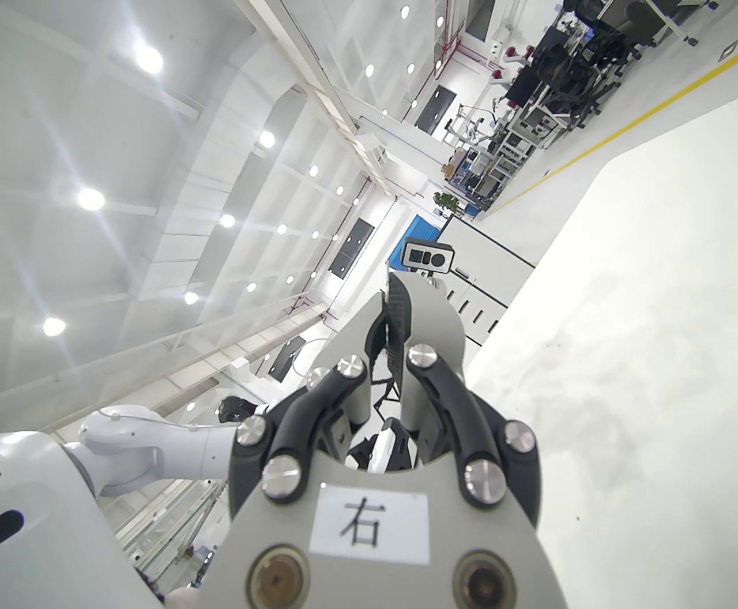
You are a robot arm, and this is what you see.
From where the camera stands, is point (348, 223) or point (259, 468) closer?
point (259, 468)
Looking at this photo, what's the depth of point (669, 284) in feet? Digits only.
0.8
the depth at point (596, 252) in feet? Digits only.
1.3
What's the camera's distance to point (625, 104) in feet? Digits only.
8.6
What's the depth to point (477, 185) in feet? Digits only.
18.3
What's the camera depth reading for point (497, 185) in feet? Digits only.
18.7
